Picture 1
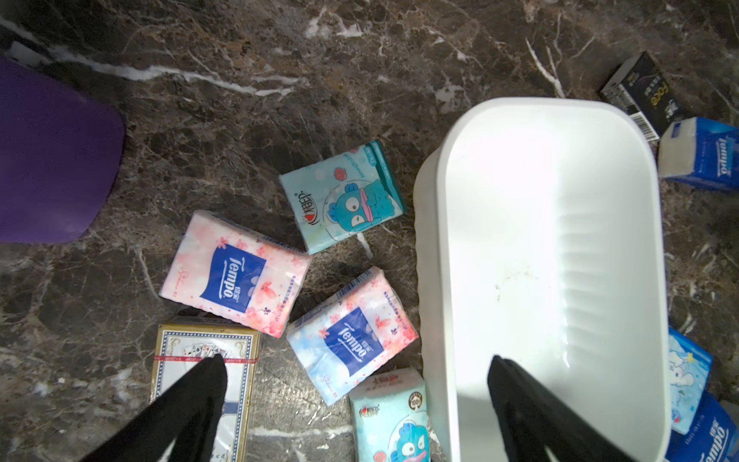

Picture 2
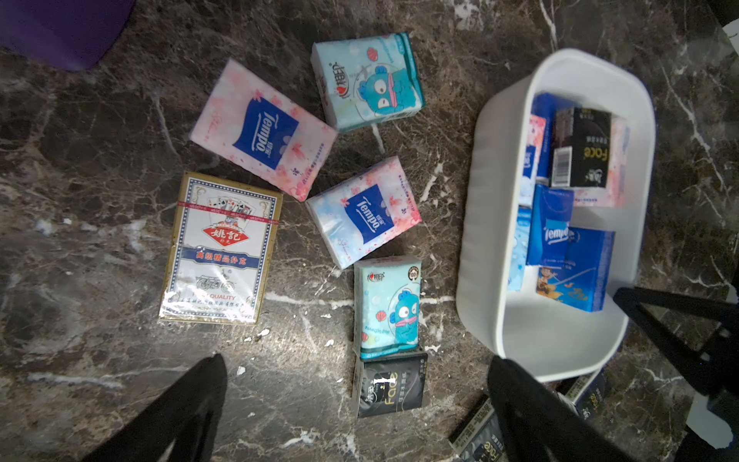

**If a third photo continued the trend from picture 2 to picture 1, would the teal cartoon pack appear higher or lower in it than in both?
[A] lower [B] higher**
A

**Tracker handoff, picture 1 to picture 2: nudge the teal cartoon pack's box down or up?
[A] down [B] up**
B

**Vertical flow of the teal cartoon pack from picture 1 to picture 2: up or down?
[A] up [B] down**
A

